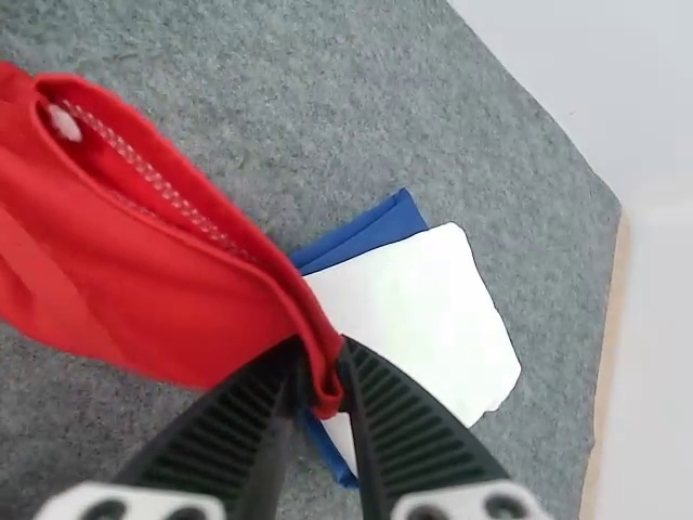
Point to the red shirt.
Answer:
(120, 282)

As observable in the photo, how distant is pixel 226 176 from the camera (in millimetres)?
262

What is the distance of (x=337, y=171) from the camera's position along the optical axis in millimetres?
302

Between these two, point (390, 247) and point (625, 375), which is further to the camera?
point (625, 375)

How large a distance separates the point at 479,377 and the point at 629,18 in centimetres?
30.8

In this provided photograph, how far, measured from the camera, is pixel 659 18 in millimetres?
376

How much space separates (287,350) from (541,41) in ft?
1.339

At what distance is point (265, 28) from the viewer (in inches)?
11.53

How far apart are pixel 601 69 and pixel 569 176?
92 millimetres

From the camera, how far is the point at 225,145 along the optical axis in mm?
264

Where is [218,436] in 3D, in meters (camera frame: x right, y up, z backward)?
(-0.023, -0.033, -0.092)

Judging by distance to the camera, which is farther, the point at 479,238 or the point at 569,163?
the point at 569,163

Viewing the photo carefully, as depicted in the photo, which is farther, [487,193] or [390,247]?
[487,193]

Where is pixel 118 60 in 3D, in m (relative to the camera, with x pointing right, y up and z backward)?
(-0.110, 0.096, -0.242)

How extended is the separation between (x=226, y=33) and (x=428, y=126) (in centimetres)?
15.1

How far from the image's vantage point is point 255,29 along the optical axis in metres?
0.289

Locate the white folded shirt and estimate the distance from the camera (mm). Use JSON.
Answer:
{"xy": [417, 314], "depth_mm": 288}

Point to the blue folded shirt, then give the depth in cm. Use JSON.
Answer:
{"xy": [363, 232], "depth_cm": 29.3}

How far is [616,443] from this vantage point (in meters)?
0.412

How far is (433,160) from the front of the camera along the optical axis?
13.89 inches
